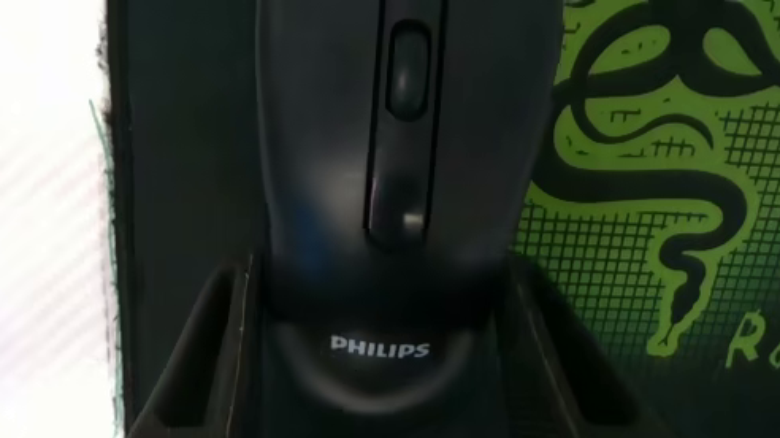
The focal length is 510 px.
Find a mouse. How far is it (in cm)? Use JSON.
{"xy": [405, 81], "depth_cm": 8.4}
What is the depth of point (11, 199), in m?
0.127
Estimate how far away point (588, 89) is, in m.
0.131
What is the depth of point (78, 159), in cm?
12.6
